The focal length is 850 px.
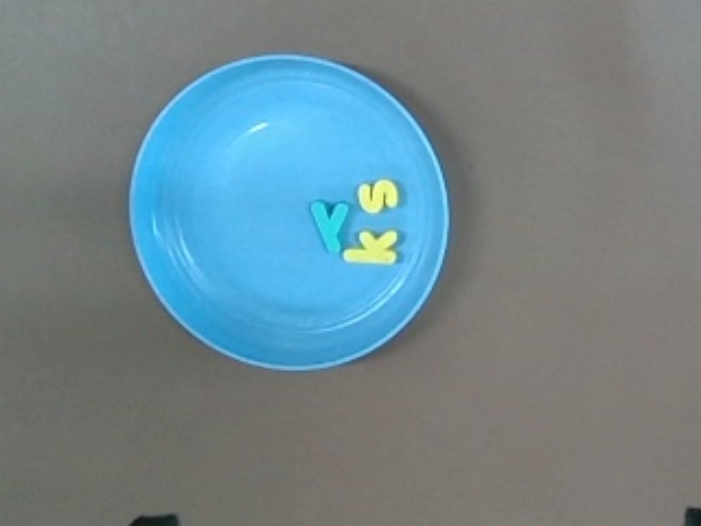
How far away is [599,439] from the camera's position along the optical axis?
1.835 feet

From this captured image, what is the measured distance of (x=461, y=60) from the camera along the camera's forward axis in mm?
522

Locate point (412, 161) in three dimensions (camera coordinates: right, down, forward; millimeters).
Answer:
(40, -64, 533)

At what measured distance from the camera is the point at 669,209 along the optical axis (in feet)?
1.698

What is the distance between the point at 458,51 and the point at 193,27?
16.8 centimetres

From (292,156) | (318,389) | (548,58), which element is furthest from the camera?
(318,389)

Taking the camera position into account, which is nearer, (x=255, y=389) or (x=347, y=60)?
(x=347, y=60)

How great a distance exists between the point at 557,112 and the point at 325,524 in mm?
323

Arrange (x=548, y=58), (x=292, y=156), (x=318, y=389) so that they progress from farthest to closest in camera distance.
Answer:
(x=318, y=389), (x=292, y=156), (x=548, y=58)

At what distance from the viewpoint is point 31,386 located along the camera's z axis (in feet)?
2.043

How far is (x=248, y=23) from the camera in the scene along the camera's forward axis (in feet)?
1.777

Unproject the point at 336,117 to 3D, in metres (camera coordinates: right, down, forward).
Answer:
(-0.008, -0.092, 0.539)

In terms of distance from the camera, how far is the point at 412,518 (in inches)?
23.43

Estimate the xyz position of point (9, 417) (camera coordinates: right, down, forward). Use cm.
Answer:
(-22.8, 10.4, 63.1)

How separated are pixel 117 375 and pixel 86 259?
0.081 meters

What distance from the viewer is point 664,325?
0.534m

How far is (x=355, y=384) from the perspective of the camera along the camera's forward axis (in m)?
0.581

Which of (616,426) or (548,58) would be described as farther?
(616,426)

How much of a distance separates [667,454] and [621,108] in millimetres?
234

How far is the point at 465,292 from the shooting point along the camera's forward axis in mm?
554

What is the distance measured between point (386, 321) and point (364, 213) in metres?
0.070

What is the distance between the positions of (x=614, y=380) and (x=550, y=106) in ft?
0.609

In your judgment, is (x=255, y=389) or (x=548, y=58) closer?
(x=548, y=58)
